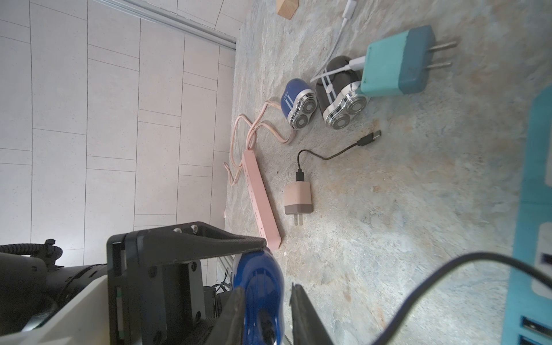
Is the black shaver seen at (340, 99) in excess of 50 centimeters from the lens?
no

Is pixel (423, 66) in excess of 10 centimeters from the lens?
yes

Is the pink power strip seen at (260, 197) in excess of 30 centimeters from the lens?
yes

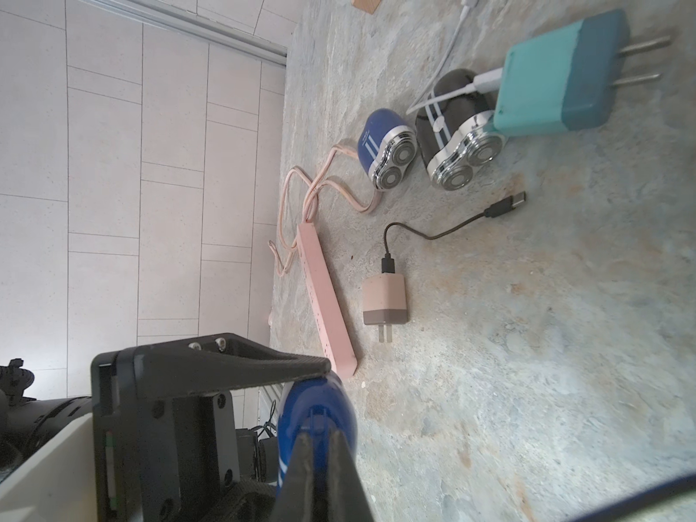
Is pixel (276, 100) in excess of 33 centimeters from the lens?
yes

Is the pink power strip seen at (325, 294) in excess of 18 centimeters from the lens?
yes

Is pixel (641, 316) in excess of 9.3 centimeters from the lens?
yes

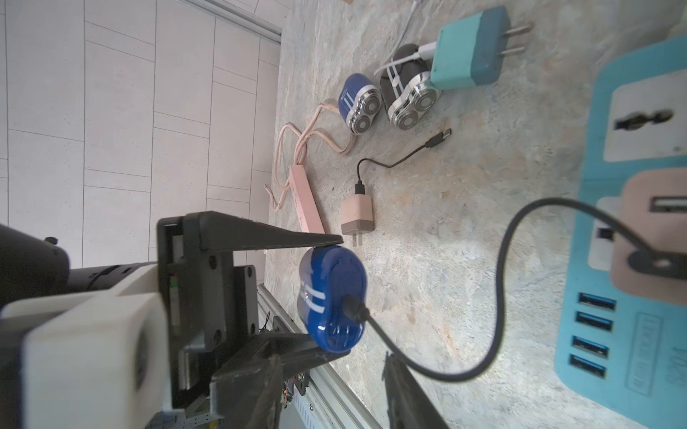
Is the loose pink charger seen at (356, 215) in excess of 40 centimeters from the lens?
no

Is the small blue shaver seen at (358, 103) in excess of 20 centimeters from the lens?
yes

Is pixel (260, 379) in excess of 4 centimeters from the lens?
yes

